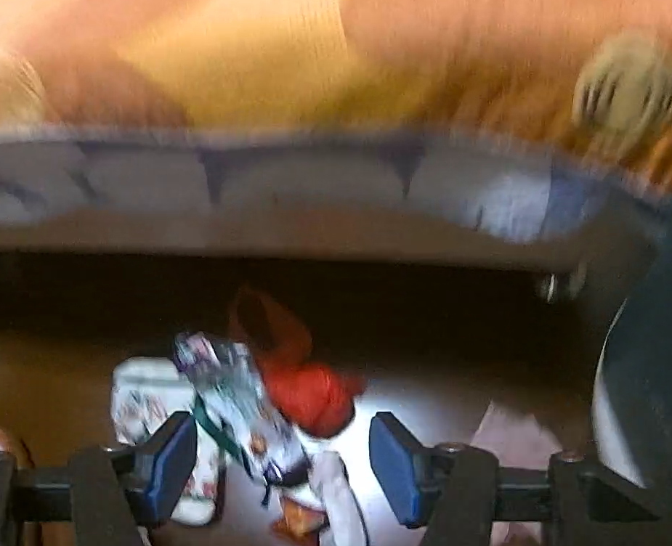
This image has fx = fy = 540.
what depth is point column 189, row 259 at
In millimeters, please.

Looks like 682 mm.

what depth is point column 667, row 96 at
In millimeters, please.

Looks like 265 mm.

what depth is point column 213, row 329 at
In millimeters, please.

Looks like 627 mm.

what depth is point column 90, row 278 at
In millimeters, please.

Looks like 690 mm.

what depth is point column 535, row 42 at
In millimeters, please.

Looks like 265 mm.

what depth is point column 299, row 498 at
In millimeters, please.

Looks like 491 mm.

